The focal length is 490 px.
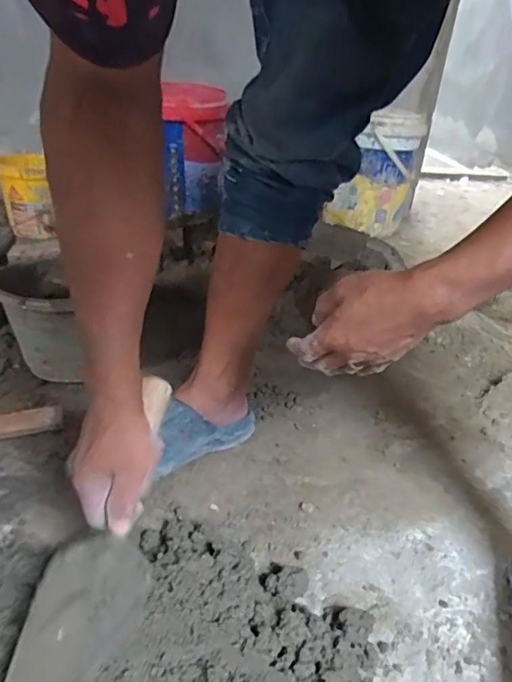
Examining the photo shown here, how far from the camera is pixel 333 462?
2.235 ft

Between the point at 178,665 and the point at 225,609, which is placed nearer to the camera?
the point at 178,665

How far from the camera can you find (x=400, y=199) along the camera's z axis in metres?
1.673

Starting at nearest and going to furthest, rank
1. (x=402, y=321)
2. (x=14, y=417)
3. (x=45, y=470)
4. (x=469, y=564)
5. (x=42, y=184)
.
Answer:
1. (x=402, y=321)
2. (x=469, y=564)
3. (x=45, y=470)
4. (x=14, y=417)
5. (x=42, y=184)

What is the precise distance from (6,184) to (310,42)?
118.2 cm

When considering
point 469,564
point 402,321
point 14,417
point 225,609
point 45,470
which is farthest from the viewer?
point 14,417

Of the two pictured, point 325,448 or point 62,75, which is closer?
point 62,75

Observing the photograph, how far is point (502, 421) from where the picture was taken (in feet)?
2.562

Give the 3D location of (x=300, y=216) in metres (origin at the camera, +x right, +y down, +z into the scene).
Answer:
(0.055, -0.143, 0.589)

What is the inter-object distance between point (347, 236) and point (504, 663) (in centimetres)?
106.0

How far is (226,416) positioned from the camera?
67.8cm

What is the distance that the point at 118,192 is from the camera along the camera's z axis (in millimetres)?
369

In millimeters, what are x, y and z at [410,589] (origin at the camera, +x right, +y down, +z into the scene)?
(170, 274, 508)

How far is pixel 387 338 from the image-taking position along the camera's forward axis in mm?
392

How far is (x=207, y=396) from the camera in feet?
2.125

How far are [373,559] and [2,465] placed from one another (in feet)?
1.570

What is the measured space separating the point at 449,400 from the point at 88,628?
677 millimetres

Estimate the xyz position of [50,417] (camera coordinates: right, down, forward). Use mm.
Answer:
(-283, 110, 690)

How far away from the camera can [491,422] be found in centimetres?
77.8

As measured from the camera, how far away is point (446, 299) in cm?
35.5

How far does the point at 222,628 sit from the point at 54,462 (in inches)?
13.27

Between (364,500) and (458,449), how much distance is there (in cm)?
20.7
